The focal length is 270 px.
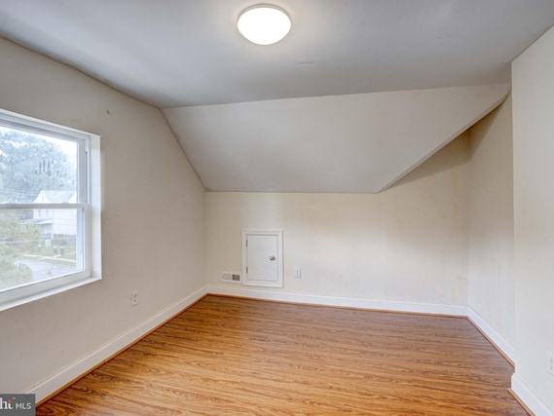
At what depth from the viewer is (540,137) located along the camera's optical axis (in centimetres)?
155

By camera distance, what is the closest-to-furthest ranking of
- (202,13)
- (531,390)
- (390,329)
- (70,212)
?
1. (202,13)
2. (531,390)
3. (70,212)
4. (390,329)

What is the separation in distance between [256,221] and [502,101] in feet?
8.84

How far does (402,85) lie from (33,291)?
3.00 metres

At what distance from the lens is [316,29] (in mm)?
1445

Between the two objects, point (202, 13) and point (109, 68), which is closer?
point (202, 13)

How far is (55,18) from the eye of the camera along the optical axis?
137cm

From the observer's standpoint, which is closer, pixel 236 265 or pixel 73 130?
pixel 73 130

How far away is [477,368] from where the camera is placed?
2.02 meters

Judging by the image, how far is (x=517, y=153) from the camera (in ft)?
5.72

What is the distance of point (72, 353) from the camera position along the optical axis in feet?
6.28

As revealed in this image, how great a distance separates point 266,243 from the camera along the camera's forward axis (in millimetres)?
3474

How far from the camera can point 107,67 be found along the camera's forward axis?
188 cm

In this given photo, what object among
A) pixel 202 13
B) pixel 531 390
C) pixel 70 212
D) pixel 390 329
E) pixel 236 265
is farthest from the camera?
pixel 236 265

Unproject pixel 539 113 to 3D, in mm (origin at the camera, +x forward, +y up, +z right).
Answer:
(1551, 546, 1520)

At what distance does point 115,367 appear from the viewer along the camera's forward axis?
6.81ft

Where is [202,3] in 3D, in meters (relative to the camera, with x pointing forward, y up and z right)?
(1.25, 0.94, -0.35)

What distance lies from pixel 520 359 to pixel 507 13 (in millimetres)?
2026

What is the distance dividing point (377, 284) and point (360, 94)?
2.09 metres

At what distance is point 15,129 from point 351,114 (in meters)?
2.42

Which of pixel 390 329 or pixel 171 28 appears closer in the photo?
pixel 171 28

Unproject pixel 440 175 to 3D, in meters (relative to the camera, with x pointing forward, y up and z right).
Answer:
(2.93, 0.35, 1.78)

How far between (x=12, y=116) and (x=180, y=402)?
2030 mm
